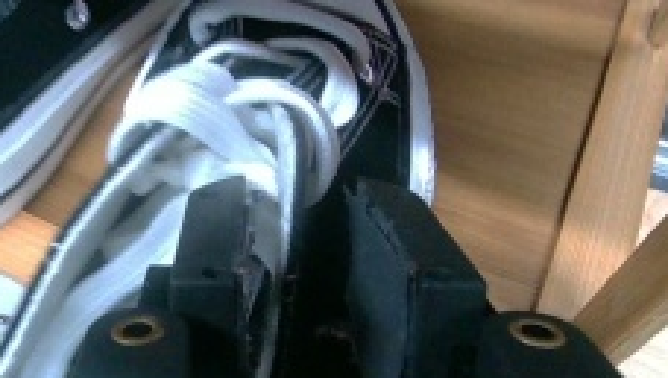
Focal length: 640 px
- Report the depth value at the spot at pixel 496,130. Measure in centimeters.
= 22.2
- How much further away from here is the spot at pixel 446,16 than the spot at pixel 473,235 (centimeters)?
= 5.6
- Report the depth value at the spot at pixel 162,4. Measure in centimeters.
= 21.3
- Find the distance between the spot at pixel 83,183 and the camera. Measure in centimeters.
= 19.9
- So how far away from us is the spot at pixel 555,194 in this picture (centimeters)?
= 20.7
- Depth to the spot at pixel 227,312, please. Measure in centimeters.
= 7.5
